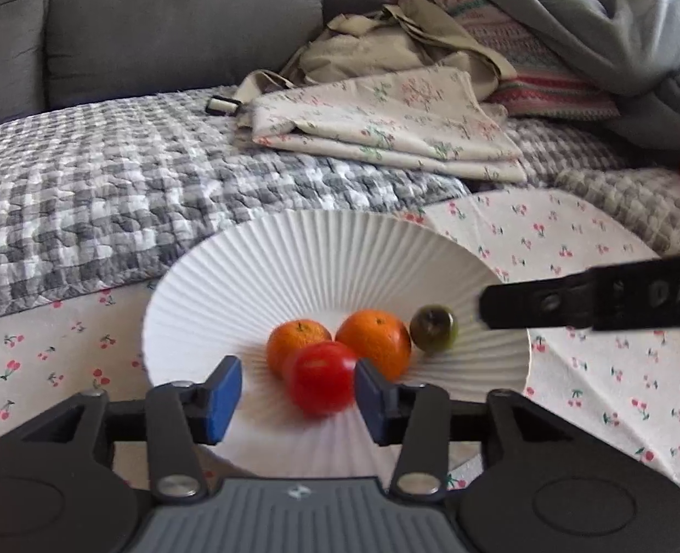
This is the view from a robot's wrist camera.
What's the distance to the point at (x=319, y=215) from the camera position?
Approx. 30.1 cm.

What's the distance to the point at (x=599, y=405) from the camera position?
Approx. 21.5 cm.

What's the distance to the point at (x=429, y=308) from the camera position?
Approx. 21.5 cm.

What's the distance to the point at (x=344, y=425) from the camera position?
Approx. 18.8 cm.

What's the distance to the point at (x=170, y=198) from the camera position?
Approx. 30.3 cm.

